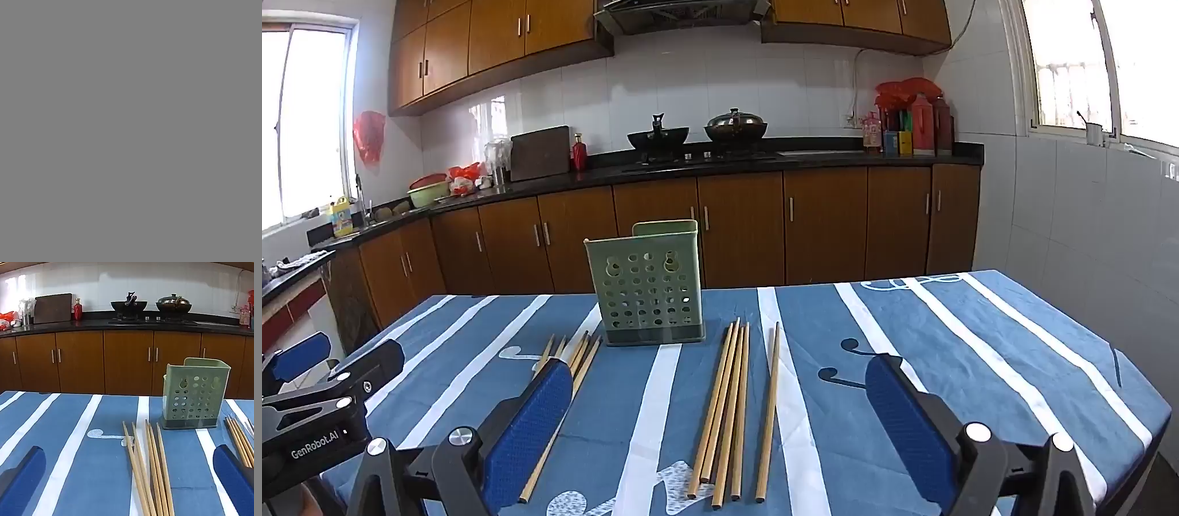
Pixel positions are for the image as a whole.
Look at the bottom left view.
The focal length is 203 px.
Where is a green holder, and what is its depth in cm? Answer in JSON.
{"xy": [194, 395], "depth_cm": 39.7}
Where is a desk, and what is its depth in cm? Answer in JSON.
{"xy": [72, 506], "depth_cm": 23.9}
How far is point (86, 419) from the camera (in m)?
0.46
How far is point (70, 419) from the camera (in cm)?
46.0
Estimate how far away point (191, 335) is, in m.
1.47
